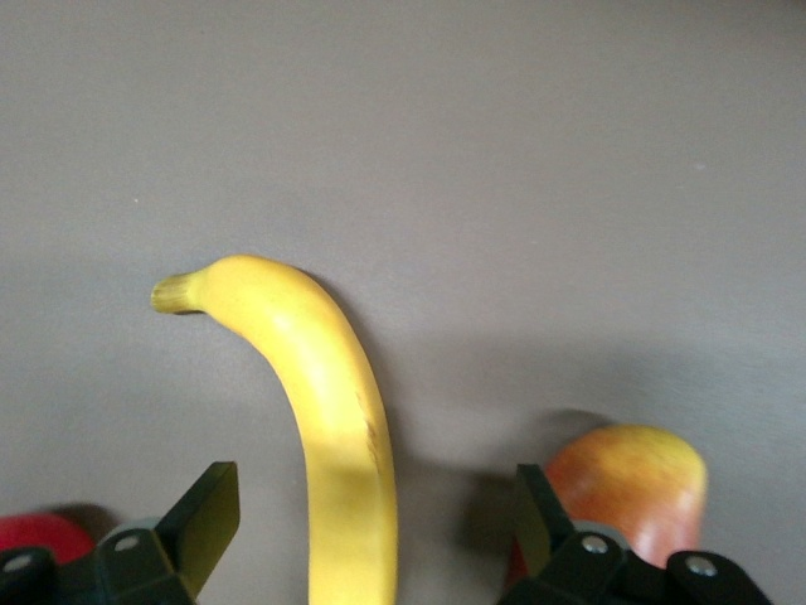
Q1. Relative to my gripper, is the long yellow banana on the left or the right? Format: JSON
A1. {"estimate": "left"}

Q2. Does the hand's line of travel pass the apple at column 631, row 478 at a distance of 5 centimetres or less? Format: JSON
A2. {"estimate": false}

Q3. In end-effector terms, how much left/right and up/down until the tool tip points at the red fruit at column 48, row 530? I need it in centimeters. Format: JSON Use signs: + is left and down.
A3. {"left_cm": 14.2, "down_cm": 3.6}

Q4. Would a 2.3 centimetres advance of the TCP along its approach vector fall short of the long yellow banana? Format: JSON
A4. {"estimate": true}

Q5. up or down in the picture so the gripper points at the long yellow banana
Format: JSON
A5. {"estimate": "up"}

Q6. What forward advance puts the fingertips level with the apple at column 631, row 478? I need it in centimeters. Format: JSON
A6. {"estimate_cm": 0.9}

